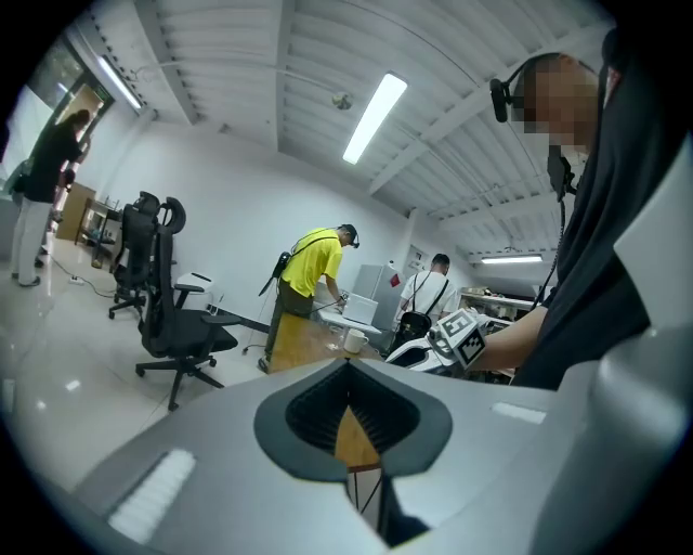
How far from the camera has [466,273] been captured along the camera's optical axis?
3390 millimetres

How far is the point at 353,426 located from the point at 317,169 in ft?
9.519

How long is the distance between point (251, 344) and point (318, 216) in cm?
198.3

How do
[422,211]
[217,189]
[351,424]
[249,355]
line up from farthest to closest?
[422,211] > [217,189] > [249,355] > [351,424]

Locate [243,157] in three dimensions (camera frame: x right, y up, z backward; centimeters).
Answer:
(-155.3, 182.6, -193.5)

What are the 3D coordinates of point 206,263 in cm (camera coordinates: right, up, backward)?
(-194.2, 17.8, -189.1)

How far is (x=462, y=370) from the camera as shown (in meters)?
0.235

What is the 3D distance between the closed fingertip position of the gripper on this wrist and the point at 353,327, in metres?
1.382

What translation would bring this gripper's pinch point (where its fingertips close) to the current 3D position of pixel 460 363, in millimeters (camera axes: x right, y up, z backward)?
(193, -97, -117)

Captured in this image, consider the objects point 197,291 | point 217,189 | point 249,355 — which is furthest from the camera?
point 217,189

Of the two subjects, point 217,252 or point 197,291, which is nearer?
point 197,291

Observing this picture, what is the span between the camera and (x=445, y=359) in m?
0.242

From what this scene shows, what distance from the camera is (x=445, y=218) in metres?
2.646

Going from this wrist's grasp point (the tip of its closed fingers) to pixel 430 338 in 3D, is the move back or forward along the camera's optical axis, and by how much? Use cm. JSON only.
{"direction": "forward", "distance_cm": 18.6}

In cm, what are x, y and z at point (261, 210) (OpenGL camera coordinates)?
(-118.4, 94.1, -209.5)

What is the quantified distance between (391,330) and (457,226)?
6.749 ft

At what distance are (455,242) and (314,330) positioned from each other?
366.7 centimetres

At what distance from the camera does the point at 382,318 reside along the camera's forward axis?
6.971 feet

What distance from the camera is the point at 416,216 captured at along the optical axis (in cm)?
267.3

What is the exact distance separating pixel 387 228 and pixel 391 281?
1.094 meters

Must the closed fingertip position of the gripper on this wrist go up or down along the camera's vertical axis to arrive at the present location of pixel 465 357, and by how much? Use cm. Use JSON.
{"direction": "down", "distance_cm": 8.3}

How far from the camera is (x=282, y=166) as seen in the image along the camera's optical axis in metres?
2.131

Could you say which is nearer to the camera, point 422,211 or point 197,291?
point 197,291

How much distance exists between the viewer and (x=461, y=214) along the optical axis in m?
2.326

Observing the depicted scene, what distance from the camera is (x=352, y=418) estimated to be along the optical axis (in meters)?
0.341

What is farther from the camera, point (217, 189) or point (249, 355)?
point (217, 189)

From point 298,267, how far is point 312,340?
0.702 m
